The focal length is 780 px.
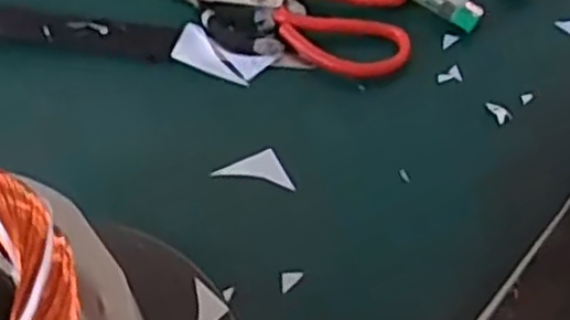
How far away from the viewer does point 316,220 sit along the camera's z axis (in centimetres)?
45.2

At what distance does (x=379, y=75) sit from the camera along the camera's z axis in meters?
0.494

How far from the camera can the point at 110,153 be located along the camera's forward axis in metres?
0.471

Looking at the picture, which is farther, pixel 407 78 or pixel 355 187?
pixel 407 78

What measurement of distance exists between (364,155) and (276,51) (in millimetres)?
95

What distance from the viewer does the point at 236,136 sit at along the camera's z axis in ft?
1.534

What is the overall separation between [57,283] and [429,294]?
22.9 cm

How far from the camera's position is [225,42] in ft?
1.633

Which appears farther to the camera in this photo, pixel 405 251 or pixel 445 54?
pixel 445 54

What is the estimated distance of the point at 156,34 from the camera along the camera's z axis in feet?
1.640

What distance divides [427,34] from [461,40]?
23mm

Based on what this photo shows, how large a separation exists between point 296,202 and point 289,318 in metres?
0.068

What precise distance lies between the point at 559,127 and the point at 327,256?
0.162m

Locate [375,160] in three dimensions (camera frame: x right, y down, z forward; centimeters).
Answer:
(5.2, 0.0, 45.1)

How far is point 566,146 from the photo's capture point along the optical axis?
0.462 metres

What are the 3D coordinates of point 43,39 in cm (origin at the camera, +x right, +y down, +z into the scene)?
(-15.1, -7.6, 50.0)

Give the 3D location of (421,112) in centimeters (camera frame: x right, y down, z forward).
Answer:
(8.4, -3.0, 47.9)

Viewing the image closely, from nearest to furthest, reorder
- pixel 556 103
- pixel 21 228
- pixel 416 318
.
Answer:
pixel 21 228 → pixel 416 318 → pixel 556 103

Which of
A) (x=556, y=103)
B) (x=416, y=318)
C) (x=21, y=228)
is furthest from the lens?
(x=556, y=103)

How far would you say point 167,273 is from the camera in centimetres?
40.7

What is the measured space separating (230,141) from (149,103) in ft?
0.187

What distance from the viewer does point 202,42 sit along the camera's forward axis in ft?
1.629

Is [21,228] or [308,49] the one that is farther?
[308,49]
